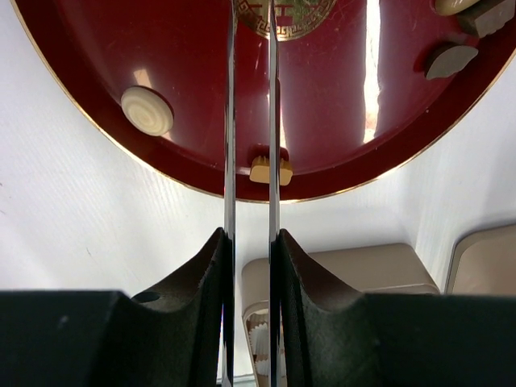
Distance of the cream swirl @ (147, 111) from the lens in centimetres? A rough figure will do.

Maybe 22 cm.

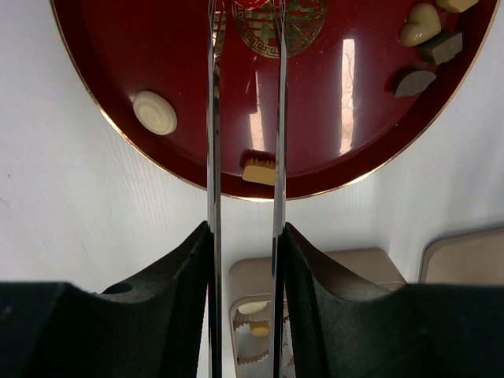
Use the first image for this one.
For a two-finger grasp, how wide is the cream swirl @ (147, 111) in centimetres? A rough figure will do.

3 cm or so.

